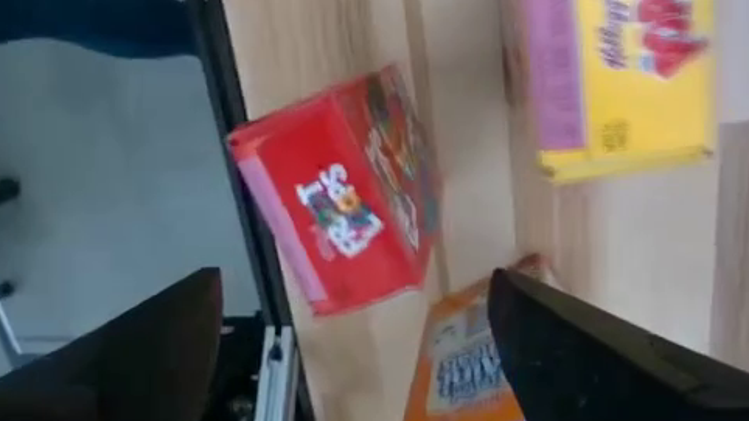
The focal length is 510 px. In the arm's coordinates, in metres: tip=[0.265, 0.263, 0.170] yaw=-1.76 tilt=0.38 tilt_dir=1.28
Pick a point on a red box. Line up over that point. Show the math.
Red box: at (337, 194)
Where the gripper would land: (406, 216)
Gap right in the picture ≈ -0.020 m
Gap up in the picture ≈ 0.006 m
Picture right, in the arm's axes = (cos(yaw), sin(yaw)) = (cos(-1.76), sin(-1.76)) = (-0.188, -0.982)
Picture up, in the arm's axes = (-sin(yaw), cos(yaw)) = (0.982, -0.188)
Move = gap right × picture right + gap up × picture up = -0.020 × (-0.188, -0.982) + 0.006 × (0.982, -0.188) = (0.010, 0.019) m
Goal = tip + move = (0.265, 0.263) + (0.010, 0.019) = (0.275, 0.282) m
Length of the move = √(0.010² + 0.019²) = 0.021 m
Lined up already (within 0.02 m)? 0.021 ≥ 0.02, so no
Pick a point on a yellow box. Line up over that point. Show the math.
Yellow box: at (617, 48)
Where the gripper would land: (406, 216)
Gap right in the picture ≈ 0.048 m
Gap up in the picture ≈ 0.050 m
Picture right, in the arm's axes = (cos(yaw), sin(yaw)) = (cos(-1.76), sin(-1.76)) = (-0.188, -0.982)
Picture up, in the arm's axes = (-sin(yaw), cos(yaw)) = (0.982, -0.188)
Move = gap right × picture right + gap up × picture up = 0.048 × (-0.188, -0.982) + 0.050 × (0.982, -0.188) = (0.040, -0.057) m
Goal = tip + move = (0.265, 0.263) + (0.040, -0.057) = (0.305, 0.206) m
Length of the move = √(0.040² + (-0.057)²) = 0.070 m
Lined up already (within 0.02 m)? 0.070 ≥ 0.02, so no
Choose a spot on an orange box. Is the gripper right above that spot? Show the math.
Orange box: at (470, 387)
Where the gripper would land: (406, 216)
Gap right in the picture ≈ 0.025 m
Gap up in the picture ≈ -0.081 m
Picture right, in the arm's axes = (cos(yaw), sin(yaw)) = (cos(-1.76), sin(-1.76)) = (-0.188, -0.982)
Picture up, in the arm's axes = (-sin(yaw), cos(yaw)) = (0.982, -0.188)
Move = gap right × picture right + gap up × picture up = 0.025 × (-0.188, -0.982) + (-0.081) × (0.982, -0.188) = (-0.084, -0.009) m
Goal = tip + move = (0.265, 0.263) + (-0.084, -0.009) = (0.181, 0.254) m
Length of the move = √((-0.084)² + (-0.009)²) = 0.084 m
Lined up (within 0.02 m)? 0.084 ≥ 0.02, so no
